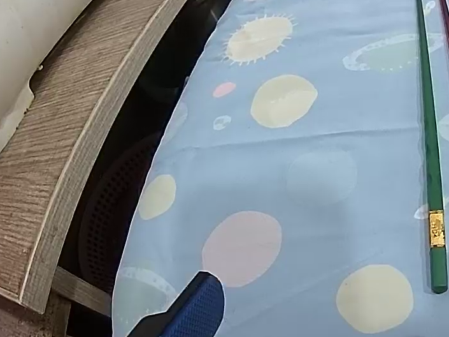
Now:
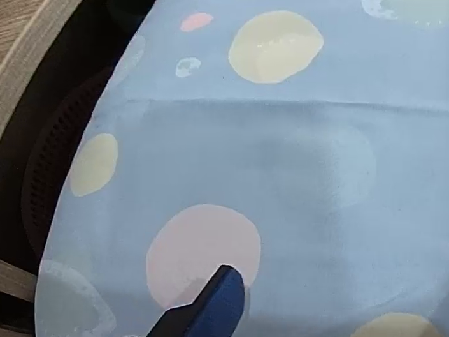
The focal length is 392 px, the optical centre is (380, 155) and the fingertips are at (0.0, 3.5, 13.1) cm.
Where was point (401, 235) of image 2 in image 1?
[375, 214]
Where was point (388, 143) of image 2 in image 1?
[365, 156]
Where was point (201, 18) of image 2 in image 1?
[227, 86]
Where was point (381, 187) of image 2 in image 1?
[360, 185]
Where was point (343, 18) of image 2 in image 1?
[330, 73]
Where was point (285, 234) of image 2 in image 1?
[296, 224]
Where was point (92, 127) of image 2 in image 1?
[153, 172]
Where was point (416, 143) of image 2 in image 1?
[384, 153]
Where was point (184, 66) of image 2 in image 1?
[219, 122]
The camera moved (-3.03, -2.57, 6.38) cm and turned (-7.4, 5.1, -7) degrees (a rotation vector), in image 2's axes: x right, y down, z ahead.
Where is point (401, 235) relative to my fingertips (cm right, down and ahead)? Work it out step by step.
Same point in image 1: (375, 214)
Lens distortion: small
Corrected for the turn = (375, 214) rotated by (7.4, -5.1, 7) degrees = (336, 160)
Shift in y = 160 - 235 = -75 px
Pixels from centre = 160 - 155 = 5 px
Depth = (focal length × move down - pixels from centre × move ahead) / shift = (392 × (-2.57) - 5 × 6.38) / (-75) = (-1007.44 - 31.9) / (-75) = -1039.34 / (-75) = 13.9 cm
Right of the camera = (x - centre x) × depth / focal length = (401 - 380) × 13.9 / 392 = 0.7 cm
Down from the camera = (y - centre y) × depth / focal length = (235 - 155) × 13.9 / 392 = 2.8 cm
From the fingertips = (right, down, depth) - fingertips = (0.7, 2.8, 13.9) - (0.0, 3.5, 13.1) = (0.7, -0.7, 0.8) cm
Would the fingertips close on that exact spot? maybe
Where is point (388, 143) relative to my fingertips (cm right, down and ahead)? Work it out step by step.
Same point in image 1: (365, 156)
Lens distortion: small
Corrected for the turn = (365, 156) rotated by (7.4, -5.1, 7) degrees = (333, 101)
Shift in x = 333 - 388 = -55 px
Pixels from centre = 333 - 380 = -47 px
Depth = (focal length × move right - pixels from centre × move ahead) / shift = (392 × (-3.03) - (-47) × 6.38) / (-55) = (-1187.76 - (-299.86)) / (-55) = -887.9 / (-55) = 16.1 cm
Right of the camera = (x - centre x) × depth / focal length = (388 - 380) × 16.1 / 392 = 0.3 cm
Down from the camera = (y - centre y) × depth / focal length = (143 - 155) × 16.1 / 392 = -0.5 cm
From the fingertips = (right, down, depth) - fingertips = (0.3, -0.5, 16.1) - (0.0, 3.5, 13.1) = (0.3, -4.0, 3.0) cm
Would the fingertips close on that exact spot? no
